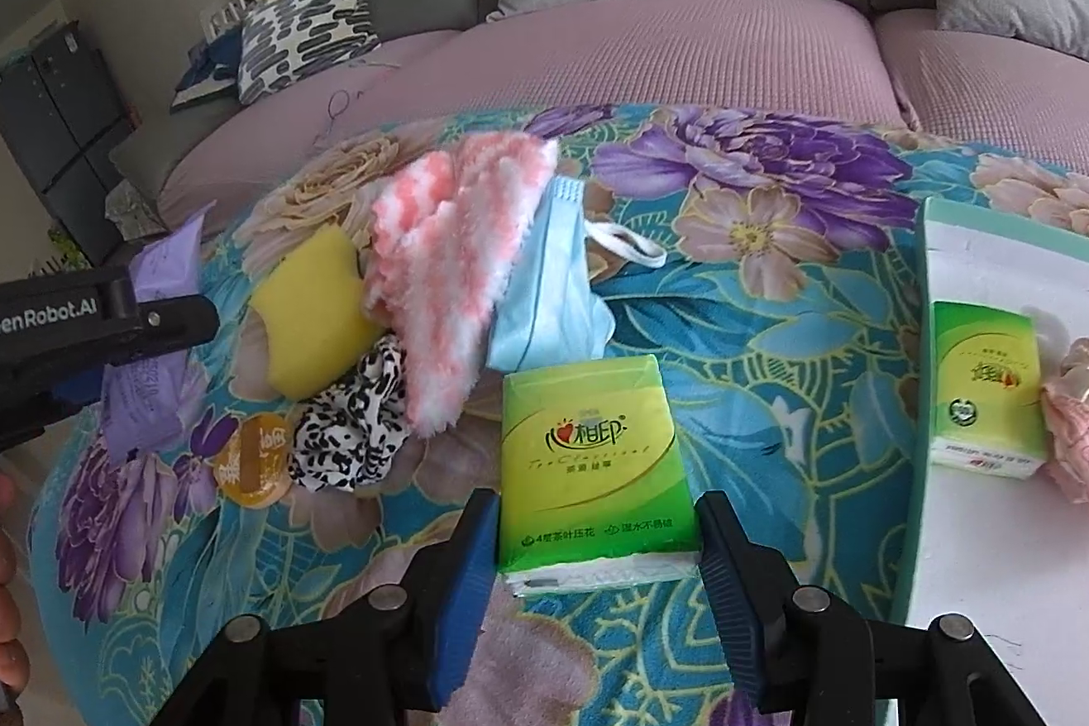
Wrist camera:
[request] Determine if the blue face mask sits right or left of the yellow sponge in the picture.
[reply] right
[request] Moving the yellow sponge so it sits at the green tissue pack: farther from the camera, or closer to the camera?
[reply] closer
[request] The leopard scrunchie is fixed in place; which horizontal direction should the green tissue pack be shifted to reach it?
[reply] left
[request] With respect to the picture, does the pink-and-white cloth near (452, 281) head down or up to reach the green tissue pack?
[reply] down
